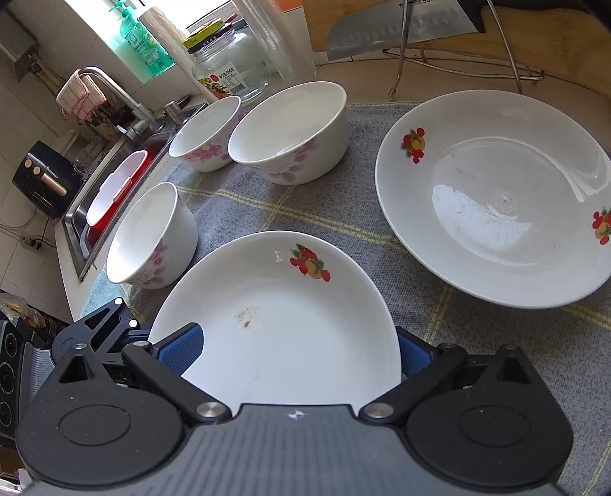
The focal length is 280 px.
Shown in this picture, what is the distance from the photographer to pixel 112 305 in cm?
20.7

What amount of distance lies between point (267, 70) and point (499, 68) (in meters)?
0.35

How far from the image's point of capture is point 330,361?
0.468ft

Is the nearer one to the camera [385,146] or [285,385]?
[285,385]

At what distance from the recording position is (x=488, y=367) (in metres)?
0.07

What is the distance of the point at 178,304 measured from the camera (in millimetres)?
182

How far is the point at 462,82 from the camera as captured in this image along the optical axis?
0.22 metres

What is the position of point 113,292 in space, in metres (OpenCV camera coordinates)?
(-0.245, 0.040, 0.325)

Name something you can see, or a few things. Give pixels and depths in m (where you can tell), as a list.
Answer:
- flowered bowl (152, 237)
- glass jar (233, 64)
- sink (114, 183): 0.573 m
- knife (369, 35): 0.215 m
- grey checked cloth (325, 198): 0.226 m

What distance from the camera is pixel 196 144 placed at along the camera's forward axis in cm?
34.0

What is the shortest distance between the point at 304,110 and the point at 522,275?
22.9 centimetres

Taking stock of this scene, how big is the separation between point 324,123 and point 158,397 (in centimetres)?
25.3

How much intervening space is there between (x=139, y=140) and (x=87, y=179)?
455 mm

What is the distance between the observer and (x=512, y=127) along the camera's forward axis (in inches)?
6.18

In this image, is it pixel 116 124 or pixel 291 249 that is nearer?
pixel 291 249

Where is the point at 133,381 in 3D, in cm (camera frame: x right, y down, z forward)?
(-5.7, 4.2, 8.2)

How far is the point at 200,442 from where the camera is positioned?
0.05 meters

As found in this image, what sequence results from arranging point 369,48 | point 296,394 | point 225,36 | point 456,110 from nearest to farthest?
point 296,394
point 456,110
point 369,48
point 225,36
